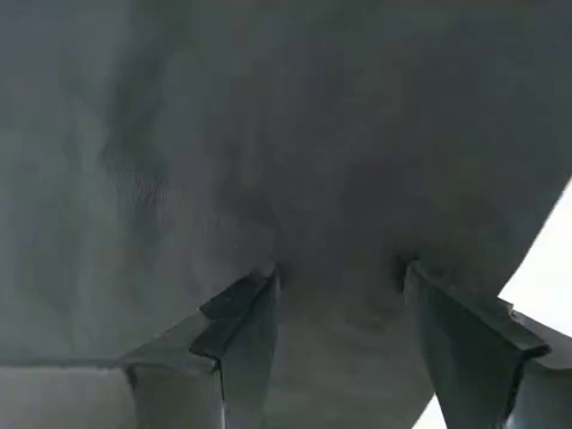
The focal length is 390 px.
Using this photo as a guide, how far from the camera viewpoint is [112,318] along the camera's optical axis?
0.13m

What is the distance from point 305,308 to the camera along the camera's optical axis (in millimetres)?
120

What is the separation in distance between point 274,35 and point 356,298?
0.255 ft

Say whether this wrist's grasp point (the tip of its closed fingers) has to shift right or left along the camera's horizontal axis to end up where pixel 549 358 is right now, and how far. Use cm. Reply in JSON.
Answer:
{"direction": "right", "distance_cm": 2.3}

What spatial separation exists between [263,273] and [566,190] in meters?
0.08

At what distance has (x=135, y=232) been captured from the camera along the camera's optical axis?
123mm

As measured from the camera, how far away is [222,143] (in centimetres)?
11.0

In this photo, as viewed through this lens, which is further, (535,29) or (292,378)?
(292,378)

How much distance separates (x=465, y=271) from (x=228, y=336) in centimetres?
7.6

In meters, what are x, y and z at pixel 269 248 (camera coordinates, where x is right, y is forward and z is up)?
(-0.005, 0.116, -0.010)

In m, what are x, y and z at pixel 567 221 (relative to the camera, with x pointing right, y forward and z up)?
(0.079, 0.102, -0.002)

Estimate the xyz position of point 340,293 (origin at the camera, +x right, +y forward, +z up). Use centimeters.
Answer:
(1.7, 11.7, -2.4)

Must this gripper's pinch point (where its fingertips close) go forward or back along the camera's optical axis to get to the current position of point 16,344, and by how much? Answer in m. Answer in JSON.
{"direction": "forward", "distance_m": 0.033}

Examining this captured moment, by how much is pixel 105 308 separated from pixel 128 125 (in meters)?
0.06

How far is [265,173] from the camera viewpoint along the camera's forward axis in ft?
0.36

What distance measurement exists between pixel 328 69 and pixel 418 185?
0.04 m

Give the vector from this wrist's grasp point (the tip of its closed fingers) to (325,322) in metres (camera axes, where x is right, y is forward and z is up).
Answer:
(-0.004, 0.012, -0.014)

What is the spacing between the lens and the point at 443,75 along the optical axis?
96 mm

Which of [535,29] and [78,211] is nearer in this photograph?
[535,29]

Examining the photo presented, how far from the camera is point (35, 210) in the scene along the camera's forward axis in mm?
127

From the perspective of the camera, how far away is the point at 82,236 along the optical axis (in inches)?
5.02

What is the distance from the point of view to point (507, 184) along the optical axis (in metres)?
0.10

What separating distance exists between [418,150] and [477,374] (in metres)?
0.06

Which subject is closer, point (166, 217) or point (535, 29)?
point (535, 29)

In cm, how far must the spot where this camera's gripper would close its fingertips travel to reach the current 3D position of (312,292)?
1.3
